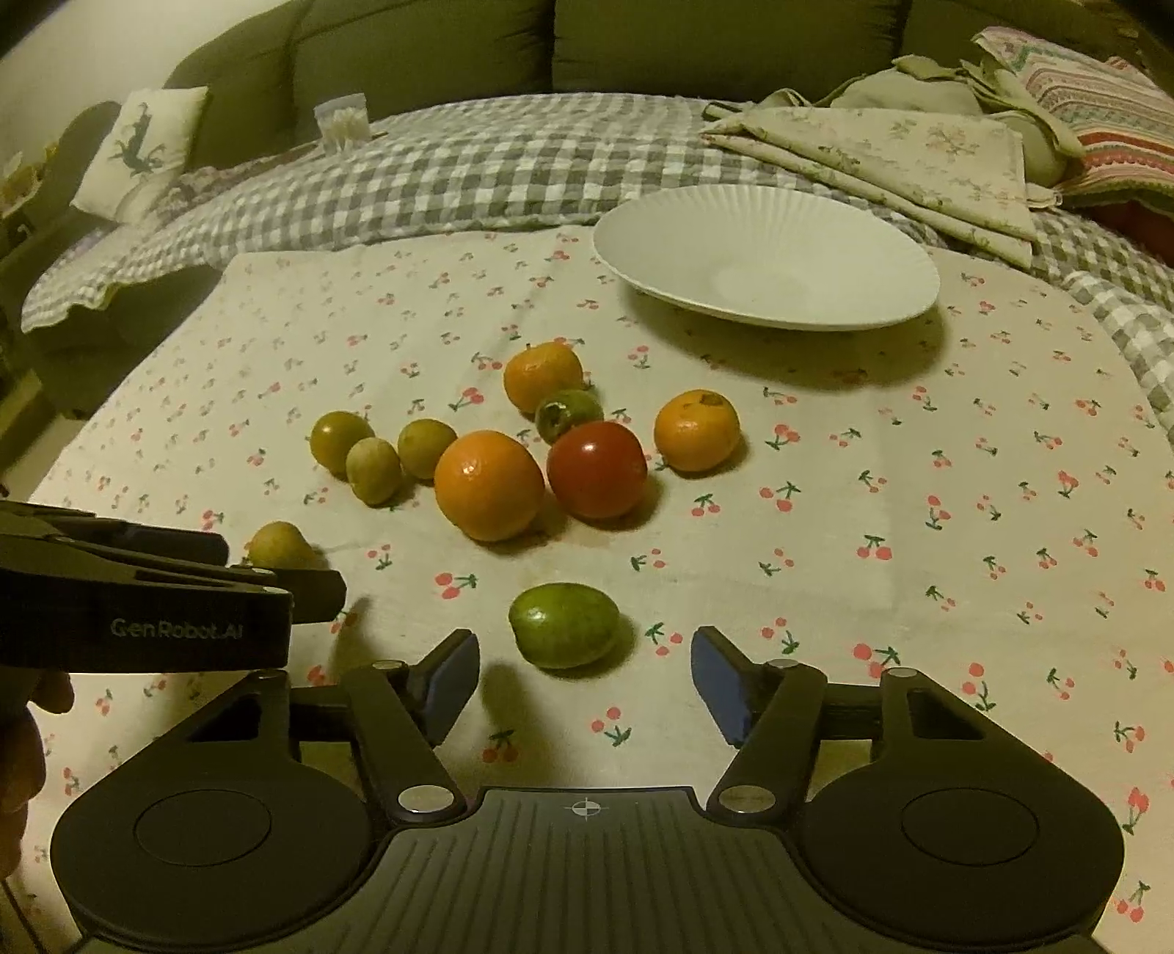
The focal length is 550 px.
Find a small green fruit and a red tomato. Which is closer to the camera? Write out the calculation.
Small green fruit: pixel (568, 414), depth ≈ 21.7 cm
Red tomato: pixel (596, 469), depth ≈ 19.6 cm
Compare the depths: 19.6 < 21.7
Closer to the camera: red tomato
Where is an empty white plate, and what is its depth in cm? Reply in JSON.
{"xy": [764, 255], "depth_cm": 33.5}
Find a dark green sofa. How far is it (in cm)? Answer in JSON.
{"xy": [412, 66], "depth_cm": 72.1}
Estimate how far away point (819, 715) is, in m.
0.077
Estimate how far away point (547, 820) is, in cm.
5.4
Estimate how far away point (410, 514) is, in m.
0.223
